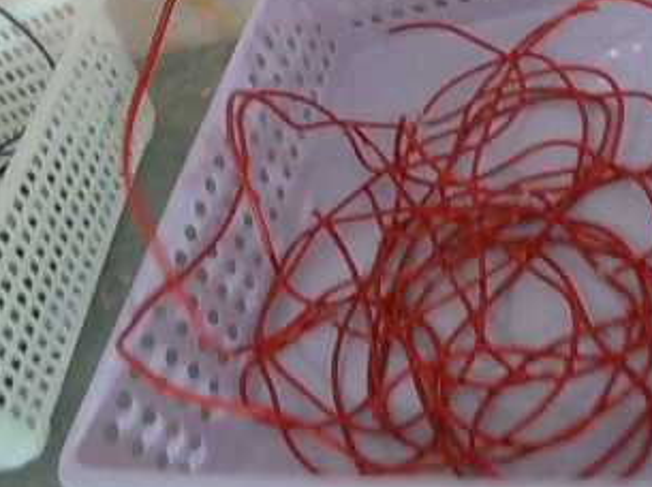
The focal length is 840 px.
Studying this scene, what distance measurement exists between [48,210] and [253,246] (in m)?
0.127

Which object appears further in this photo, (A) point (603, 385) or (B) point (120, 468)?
(B) point (120, 468)

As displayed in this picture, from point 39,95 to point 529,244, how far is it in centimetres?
42.7

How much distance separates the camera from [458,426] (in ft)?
1.124

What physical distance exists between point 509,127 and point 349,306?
0.420 feet

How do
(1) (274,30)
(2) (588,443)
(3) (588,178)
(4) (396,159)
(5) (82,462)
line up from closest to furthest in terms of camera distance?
(2) (588,443) < (5) (82,462) < (3) (588,178) < (4) (396,159) < (1) (274,30)

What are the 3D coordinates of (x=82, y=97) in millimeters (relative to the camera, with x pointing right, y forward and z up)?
(-145, 531, 88)

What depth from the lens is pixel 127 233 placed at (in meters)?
0.569

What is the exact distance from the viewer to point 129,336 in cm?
37.8

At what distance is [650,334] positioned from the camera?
31.4 cm

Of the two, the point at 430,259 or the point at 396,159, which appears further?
the point at 396,159

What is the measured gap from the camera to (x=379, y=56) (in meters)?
0.531

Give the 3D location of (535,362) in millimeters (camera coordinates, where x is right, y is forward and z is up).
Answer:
(89, 348, -51)

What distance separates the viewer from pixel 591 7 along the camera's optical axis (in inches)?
17.12

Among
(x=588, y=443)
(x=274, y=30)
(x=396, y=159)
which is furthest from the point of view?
(x=274, y=30)

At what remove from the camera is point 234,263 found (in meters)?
0.437

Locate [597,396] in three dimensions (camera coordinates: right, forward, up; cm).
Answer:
(10.9, 32.3, -6.2)

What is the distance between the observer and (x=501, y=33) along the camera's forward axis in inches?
19.06

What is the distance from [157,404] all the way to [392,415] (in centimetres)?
10.4

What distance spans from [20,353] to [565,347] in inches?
11.36

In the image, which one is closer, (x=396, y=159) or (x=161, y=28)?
(x=396, y=159)

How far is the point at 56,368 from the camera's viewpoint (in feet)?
1.626

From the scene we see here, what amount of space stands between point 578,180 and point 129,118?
1.034ft
